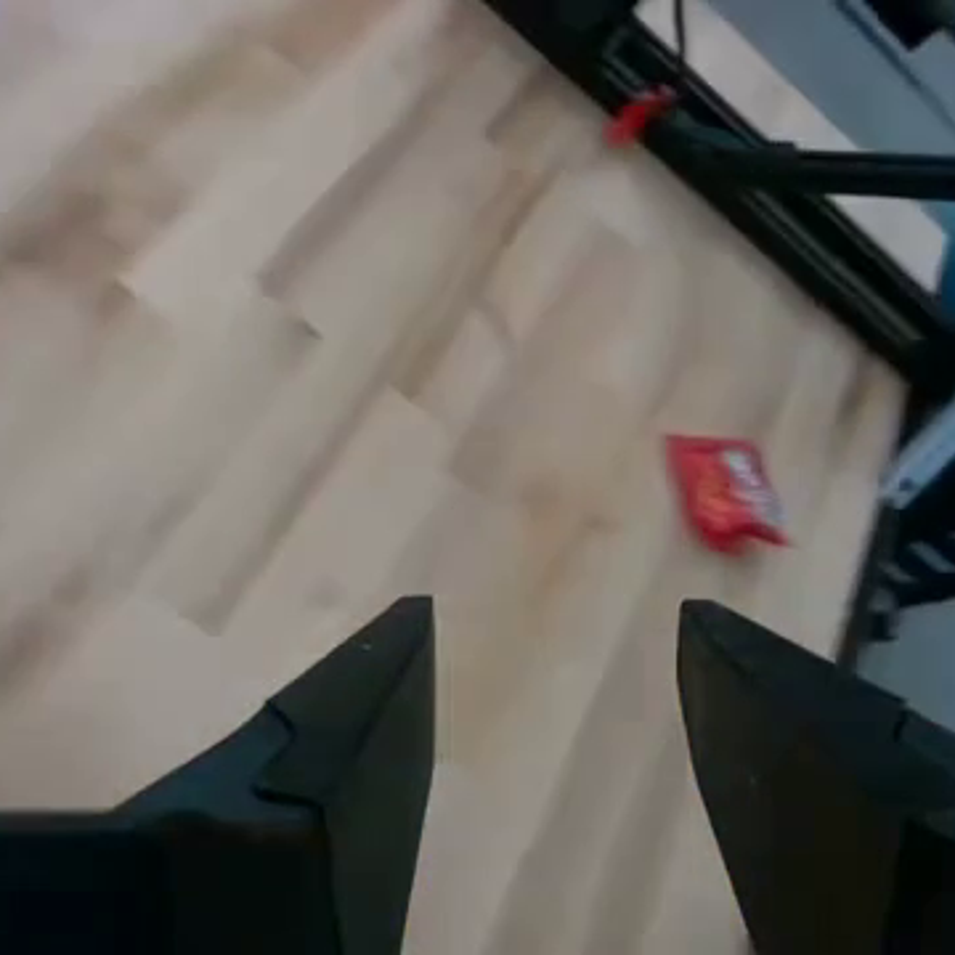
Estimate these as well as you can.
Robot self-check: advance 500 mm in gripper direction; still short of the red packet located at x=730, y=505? no
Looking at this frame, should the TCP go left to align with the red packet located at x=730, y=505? no
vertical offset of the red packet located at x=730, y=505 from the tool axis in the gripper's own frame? 131 mm down
